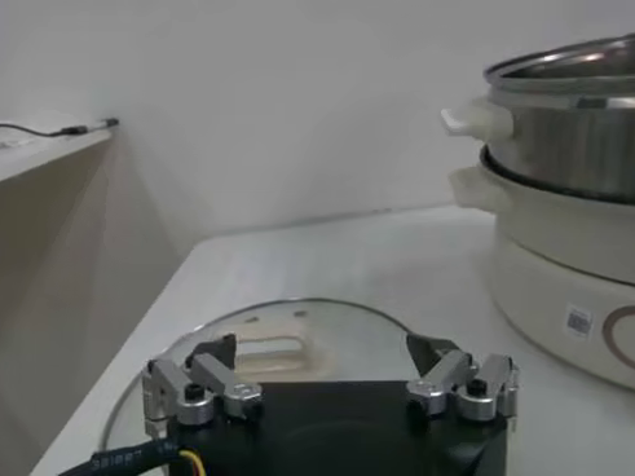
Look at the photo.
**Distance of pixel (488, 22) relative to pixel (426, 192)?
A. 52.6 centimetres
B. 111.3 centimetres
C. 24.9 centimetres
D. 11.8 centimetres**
C

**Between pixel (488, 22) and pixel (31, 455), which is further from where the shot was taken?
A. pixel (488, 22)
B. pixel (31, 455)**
B

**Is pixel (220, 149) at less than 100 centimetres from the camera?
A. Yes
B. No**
A

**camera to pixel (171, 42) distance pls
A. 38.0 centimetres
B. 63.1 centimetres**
B

